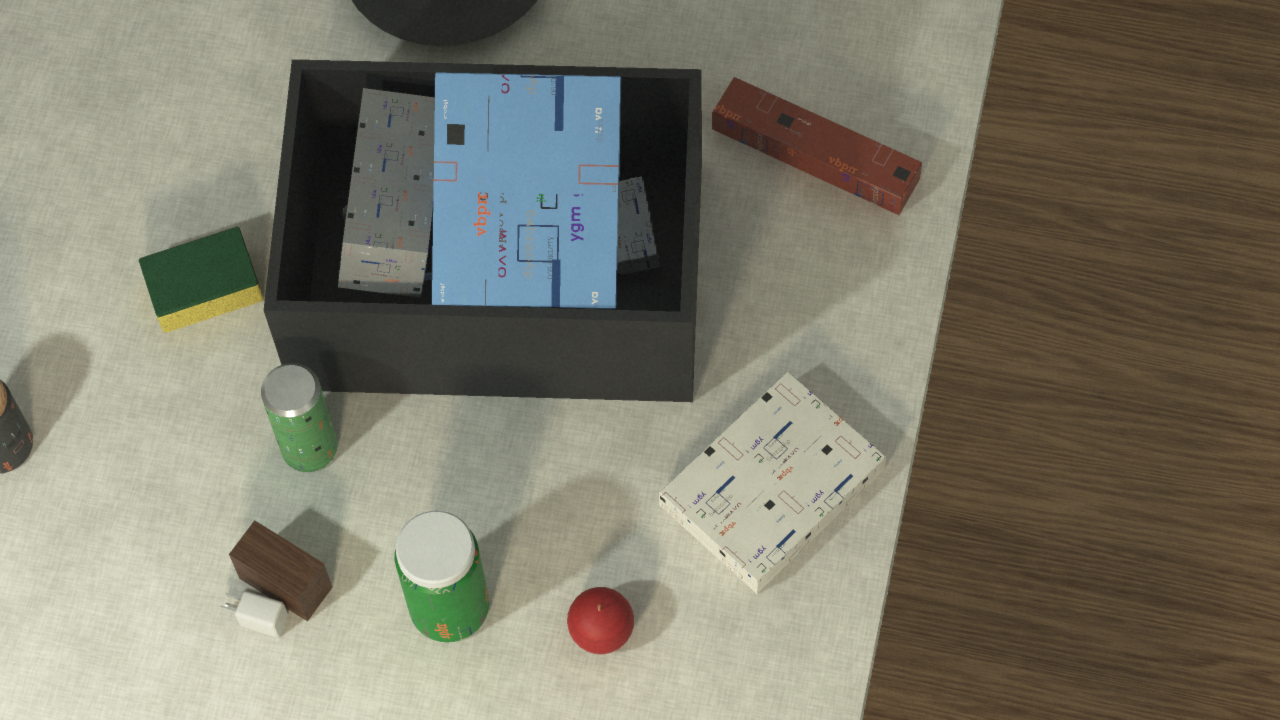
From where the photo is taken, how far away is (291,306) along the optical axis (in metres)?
2.452

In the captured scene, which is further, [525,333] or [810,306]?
[810,306]

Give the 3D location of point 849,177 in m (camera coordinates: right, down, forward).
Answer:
(0.201, -0.175, 2.654)

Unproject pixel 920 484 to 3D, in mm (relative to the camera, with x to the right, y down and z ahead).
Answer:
(325, 144, 3203)

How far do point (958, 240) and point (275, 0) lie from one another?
0.956 m

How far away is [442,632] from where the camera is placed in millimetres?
2464

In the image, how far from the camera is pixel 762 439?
2537mm

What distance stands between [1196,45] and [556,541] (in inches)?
51.96

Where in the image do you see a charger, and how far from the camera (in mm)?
(258,613), 2473 mm

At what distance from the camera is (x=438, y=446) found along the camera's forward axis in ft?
8.453

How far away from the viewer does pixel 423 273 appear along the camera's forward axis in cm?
246.1

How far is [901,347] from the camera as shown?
260.9cm

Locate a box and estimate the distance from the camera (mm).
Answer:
(772,481), 2519 mm

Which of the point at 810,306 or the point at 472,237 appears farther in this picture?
the point at 810,306

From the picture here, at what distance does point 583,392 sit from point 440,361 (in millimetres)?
142

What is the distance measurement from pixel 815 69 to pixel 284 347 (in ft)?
2.007

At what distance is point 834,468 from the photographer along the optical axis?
2523mm

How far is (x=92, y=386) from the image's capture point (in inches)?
102.82
